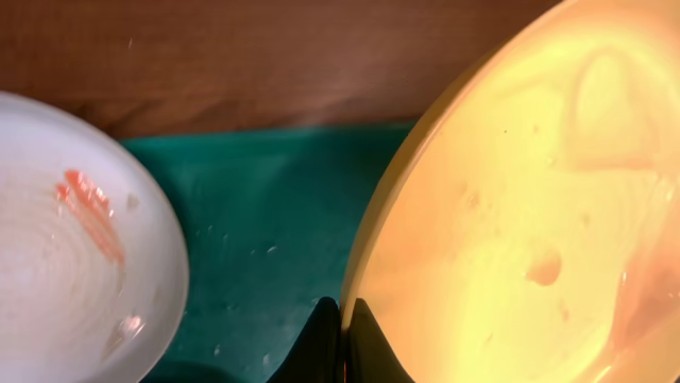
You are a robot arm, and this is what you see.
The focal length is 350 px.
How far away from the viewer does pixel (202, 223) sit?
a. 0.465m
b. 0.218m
b
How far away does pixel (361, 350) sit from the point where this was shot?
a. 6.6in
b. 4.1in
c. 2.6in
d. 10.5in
c
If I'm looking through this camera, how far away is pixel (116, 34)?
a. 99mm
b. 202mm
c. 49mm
b
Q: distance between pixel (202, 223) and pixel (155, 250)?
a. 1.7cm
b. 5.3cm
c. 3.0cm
c
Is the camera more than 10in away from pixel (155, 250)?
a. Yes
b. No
b
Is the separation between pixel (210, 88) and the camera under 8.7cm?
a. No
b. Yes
a
